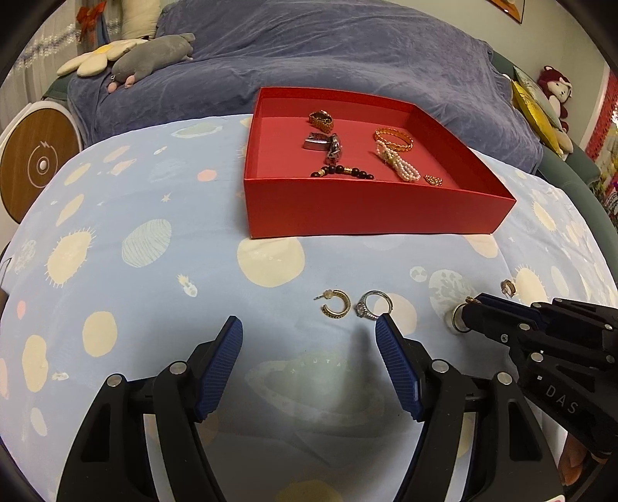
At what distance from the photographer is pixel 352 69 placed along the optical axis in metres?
0.641

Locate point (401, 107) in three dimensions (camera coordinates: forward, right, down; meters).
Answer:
(0.302, 0.144, -0.240)

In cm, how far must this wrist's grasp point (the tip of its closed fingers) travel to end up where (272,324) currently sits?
2.1

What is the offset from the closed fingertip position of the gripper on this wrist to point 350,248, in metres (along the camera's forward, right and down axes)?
(0.039, 0.029, -0.043)

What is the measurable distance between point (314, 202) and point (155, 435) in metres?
0.167

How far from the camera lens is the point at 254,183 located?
12.6 centimetres

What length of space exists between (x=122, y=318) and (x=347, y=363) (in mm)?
144

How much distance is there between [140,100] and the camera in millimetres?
554

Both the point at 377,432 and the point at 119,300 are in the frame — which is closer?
the point at 377,432

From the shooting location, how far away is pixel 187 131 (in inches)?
10.55

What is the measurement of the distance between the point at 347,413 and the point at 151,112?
0.976 meters

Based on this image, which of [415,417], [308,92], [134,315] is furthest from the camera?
[308,92]

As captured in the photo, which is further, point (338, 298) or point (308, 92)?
point (308, 92)

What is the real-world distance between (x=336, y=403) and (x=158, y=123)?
3.116 ft

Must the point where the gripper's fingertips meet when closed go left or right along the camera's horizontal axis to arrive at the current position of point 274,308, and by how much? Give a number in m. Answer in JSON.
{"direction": "left", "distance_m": 0.021}

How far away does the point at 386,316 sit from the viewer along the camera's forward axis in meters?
0.111

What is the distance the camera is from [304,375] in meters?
0.115

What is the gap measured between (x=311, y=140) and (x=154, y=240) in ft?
0.621

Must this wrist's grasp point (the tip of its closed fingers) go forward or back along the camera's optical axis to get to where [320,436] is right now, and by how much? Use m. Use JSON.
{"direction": "back", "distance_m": 0.034}

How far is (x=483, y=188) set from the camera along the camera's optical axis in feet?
0.669

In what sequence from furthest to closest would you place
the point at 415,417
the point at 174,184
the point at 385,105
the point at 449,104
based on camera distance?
1. the point at 449,104
2. the point at 385,105
3. the point at 174,184
4. the point at 415,417

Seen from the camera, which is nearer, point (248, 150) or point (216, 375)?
point (216, 375)

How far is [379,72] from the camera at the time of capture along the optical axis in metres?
0.670

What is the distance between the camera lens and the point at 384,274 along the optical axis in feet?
0.521

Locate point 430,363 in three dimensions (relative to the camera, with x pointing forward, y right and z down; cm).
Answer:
(7.5, 4.5, 3.9)

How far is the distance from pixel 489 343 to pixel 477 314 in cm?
4.2

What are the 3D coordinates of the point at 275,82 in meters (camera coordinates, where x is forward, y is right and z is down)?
(0.604, -0.112, -0.566)
